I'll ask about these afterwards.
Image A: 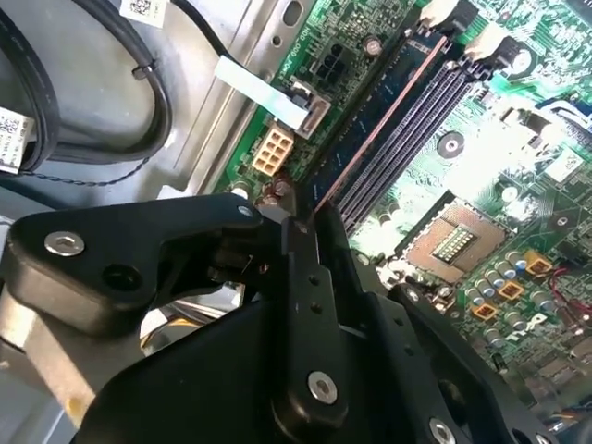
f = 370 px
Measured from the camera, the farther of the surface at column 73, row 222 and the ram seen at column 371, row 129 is the ram seen at column 371, row 129.
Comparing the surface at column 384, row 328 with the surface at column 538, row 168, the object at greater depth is the surface at column 538, row 168.
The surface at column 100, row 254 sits 7cm from the camera.
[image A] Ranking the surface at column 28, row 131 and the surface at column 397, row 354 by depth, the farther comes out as the surface at column 28, row 131.
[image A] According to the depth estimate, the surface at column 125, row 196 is 19cm from the camera.
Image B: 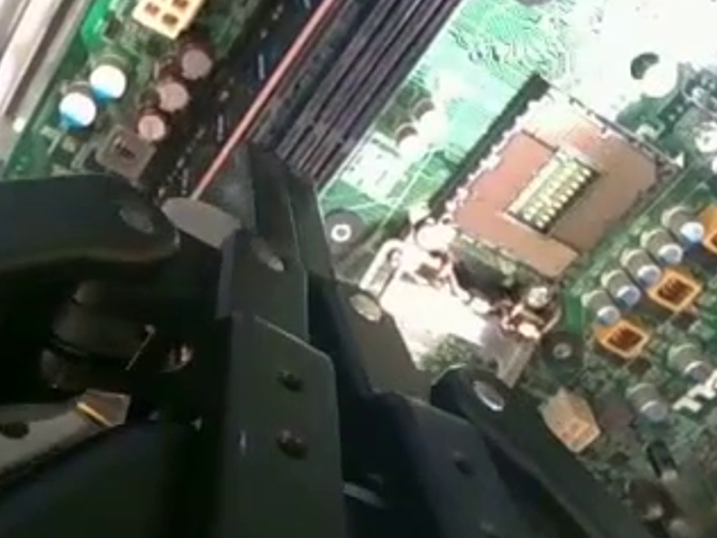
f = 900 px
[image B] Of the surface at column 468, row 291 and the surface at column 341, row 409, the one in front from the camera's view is the surface at column 341, row 409.
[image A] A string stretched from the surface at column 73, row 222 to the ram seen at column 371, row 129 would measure 10cm.
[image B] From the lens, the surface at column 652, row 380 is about 27cm away.
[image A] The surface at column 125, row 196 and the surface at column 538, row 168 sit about 20cm from each other.
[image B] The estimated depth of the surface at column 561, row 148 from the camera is 22cm.
